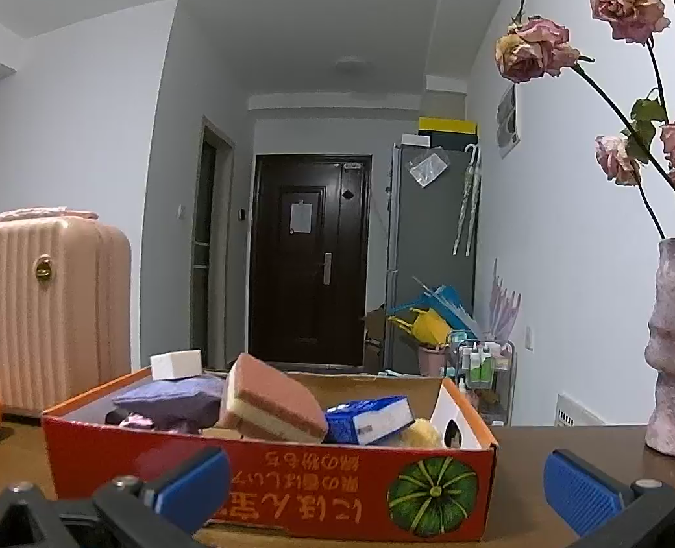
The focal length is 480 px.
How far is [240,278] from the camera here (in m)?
4.796

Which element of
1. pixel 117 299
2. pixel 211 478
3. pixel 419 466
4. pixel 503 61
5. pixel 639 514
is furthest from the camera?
pixel 117 299

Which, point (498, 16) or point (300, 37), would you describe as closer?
point (498, 16)

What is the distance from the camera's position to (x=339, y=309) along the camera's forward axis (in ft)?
16.052

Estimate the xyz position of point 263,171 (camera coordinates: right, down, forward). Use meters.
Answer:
(-0.778, -1.081, 4.971)

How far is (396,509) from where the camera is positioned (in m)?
0.283

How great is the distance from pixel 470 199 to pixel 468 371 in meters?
1.459

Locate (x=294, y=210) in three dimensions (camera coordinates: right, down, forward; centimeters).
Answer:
(-44.7, -65.6, 494.8)

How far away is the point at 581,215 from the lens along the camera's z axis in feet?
4.353

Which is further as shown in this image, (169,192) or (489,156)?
(169,192)

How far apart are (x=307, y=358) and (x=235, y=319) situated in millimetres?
844

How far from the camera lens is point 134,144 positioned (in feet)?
8.946

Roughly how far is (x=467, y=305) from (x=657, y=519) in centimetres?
306.0

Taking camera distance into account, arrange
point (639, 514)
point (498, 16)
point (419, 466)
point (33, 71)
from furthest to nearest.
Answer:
point (33, 71)
point (498, 16)
point (419, 466)
point (639, 514)

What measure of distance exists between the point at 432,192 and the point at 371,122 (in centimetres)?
208.1

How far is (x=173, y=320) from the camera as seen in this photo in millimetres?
3257

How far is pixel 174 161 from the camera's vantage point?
10.260 feet

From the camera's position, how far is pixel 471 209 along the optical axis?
301.7 cm

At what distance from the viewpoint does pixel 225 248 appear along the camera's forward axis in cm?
429.6

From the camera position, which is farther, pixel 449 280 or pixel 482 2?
pixel 449 280

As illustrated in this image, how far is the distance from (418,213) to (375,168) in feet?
6.347

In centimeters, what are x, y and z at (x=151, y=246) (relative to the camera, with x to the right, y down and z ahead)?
(-116.3, -19.8, 287.3)

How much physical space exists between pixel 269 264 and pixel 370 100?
1.944 metres
